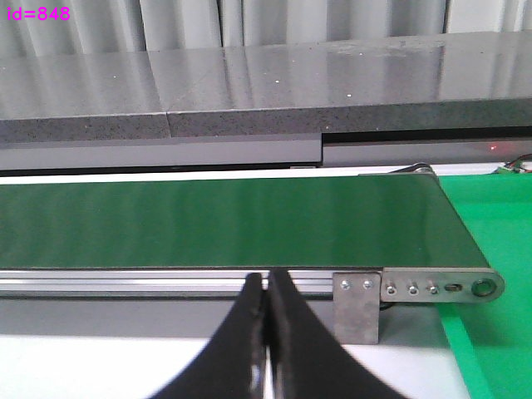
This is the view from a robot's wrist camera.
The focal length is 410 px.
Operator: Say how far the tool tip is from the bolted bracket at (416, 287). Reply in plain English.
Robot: It's 0.203 m.
